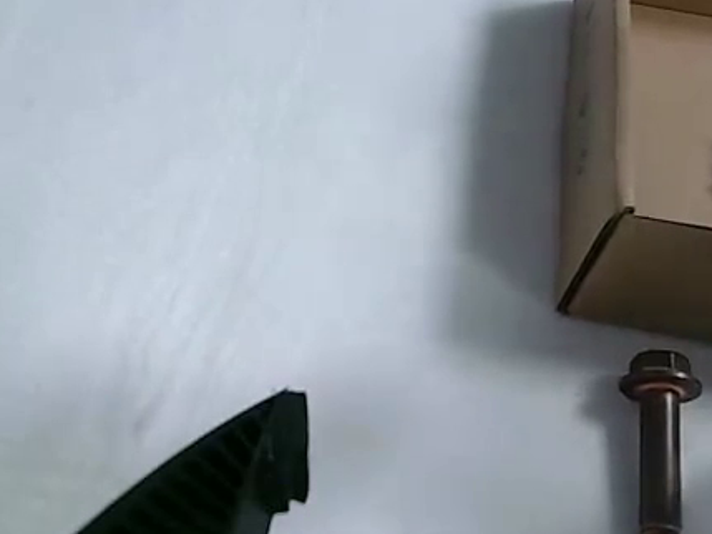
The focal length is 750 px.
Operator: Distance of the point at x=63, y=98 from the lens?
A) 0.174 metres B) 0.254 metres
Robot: B) 0.254 metres
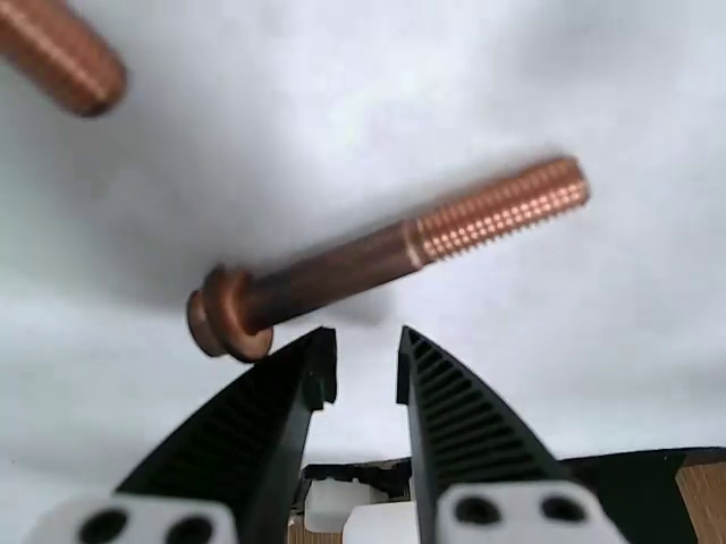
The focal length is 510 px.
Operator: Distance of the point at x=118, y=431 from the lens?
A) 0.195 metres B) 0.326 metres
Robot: A) 0.195 metres
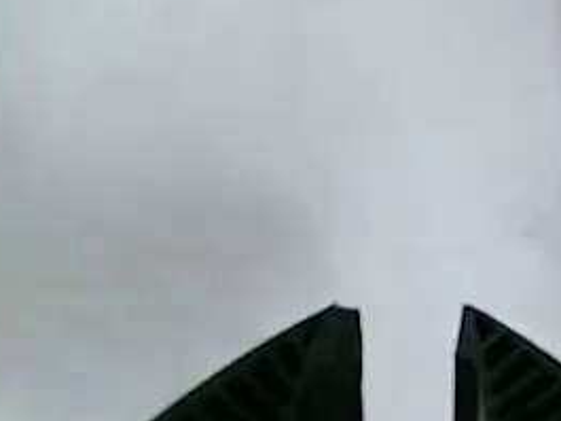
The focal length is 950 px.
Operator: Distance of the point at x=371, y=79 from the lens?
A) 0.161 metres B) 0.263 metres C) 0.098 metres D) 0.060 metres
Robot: A) 0.161 metres
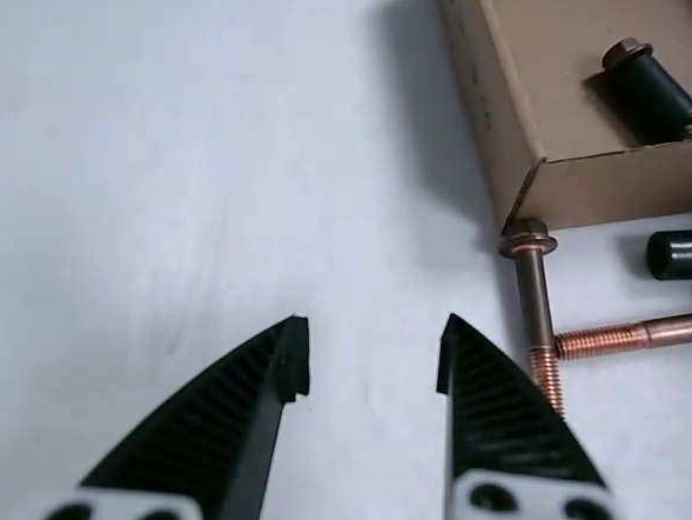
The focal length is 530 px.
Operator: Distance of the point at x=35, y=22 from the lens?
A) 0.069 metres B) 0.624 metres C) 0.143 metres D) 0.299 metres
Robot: D) 0.299 metres
